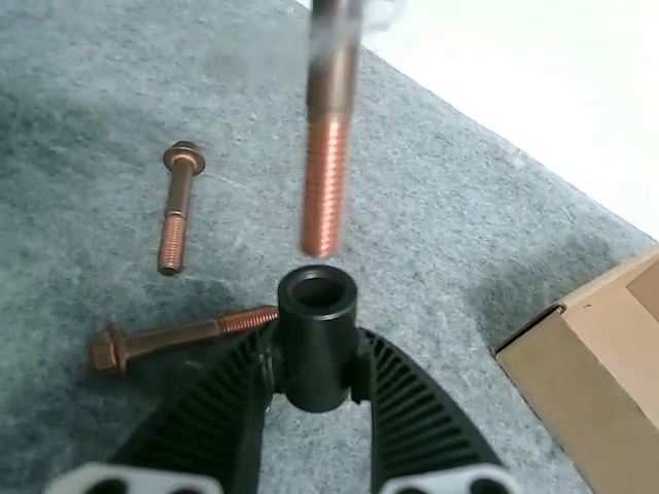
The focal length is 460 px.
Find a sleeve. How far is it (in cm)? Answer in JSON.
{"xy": [317, 341], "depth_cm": 10.5}
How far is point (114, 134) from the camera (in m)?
0.243
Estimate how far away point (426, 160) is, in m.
0.338
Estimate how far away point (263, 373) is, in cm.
10.7
